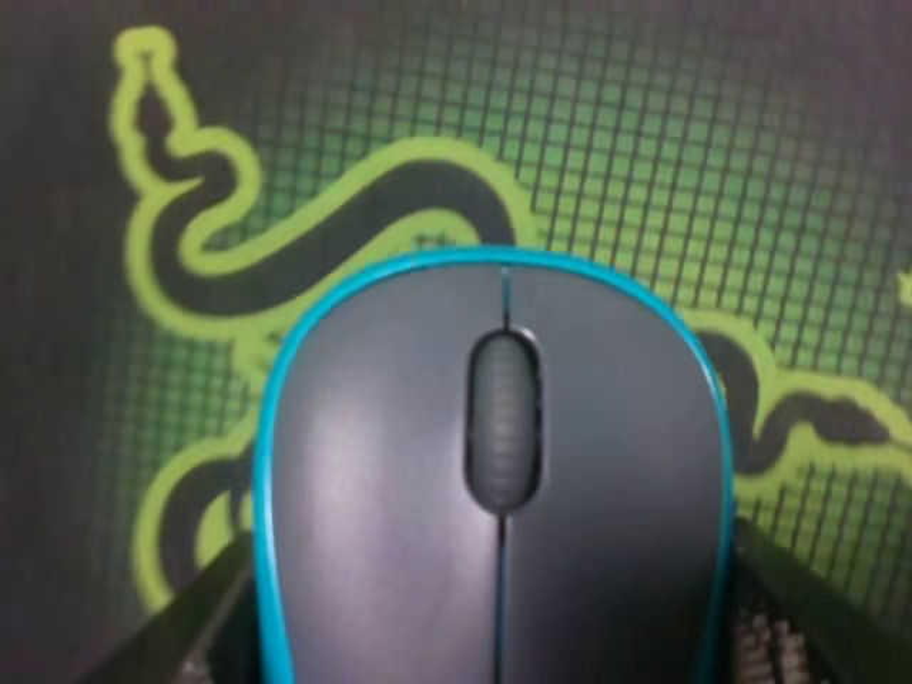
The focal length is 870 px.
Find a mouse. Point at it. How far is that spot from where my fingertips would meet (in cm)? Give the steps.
Where the fingertips would meet: pixel (476, 559), depth ≈ 12.0 cm
Mouse: pixel (493, 470), depth ≈ 9.9 cm
Ahead = object depth - fingertip depth = 9.9 - 12.0 = -2.1 cm
Right of the fingertips ≈ 0.1 cm
Down from the fingertips ≈ -1.5 cm
Distance = sqrt(ahead^2 + right^2 + down^2) = sqrt((-2.1)^2 + 0.1^2 + (-1.5)^2) = 2.6 cm
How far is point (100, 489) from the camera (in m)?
0.150
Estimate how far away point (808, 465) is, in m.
0.143
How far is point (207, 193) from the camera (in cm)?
14.1
